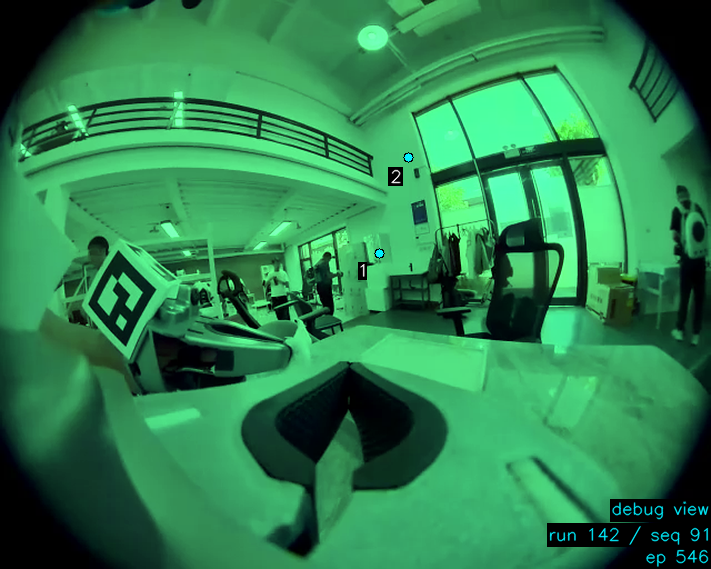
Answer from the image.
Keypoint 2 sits three hundred four centimetres from the camera.
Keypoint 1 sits three hundred fifty-four centimetres from the camera.
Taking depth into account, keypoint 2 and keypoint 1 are two hundred twenty-four centimetres apart.
